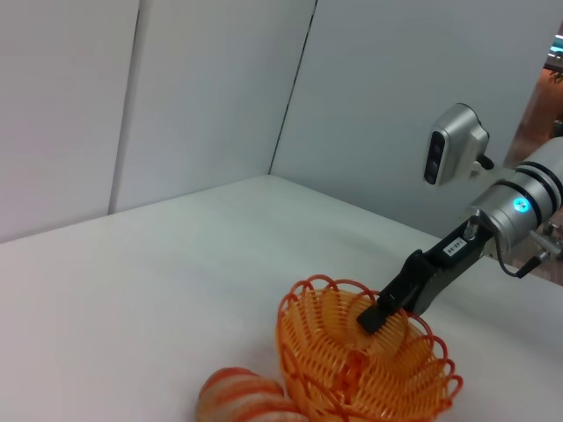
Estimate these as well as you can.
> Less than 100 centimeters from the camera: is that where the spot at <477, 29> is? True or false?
True
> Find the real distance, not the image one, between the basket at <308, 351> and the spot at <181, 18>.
37.3 centimeters
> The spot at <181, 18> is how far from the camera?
57.1 centimeters
